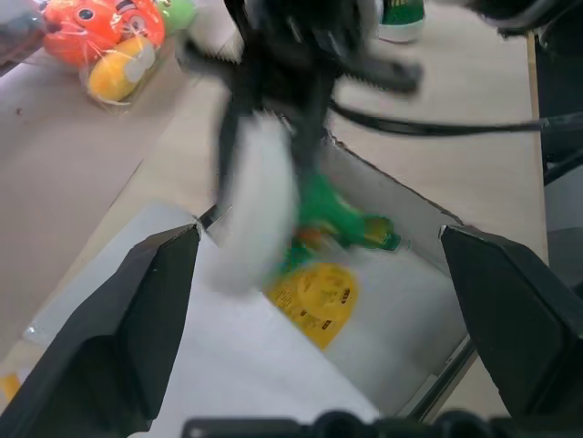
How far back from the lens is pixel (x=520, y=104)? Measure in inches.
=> Depth: 14.1 in.
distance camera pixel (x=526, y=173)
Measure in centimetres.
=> 31.4 cm or so.
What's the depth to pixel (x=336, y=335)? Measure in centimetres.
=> Looks like 24.8 cm.
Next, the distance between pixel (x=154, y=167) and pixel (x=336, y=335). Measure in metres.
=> Estimated: 0.230 m.
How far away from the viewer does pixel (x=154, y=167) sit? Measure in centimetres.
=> Roughly 34.4 cm.
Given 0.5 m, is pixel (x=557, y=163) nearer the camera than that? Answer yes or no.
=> No
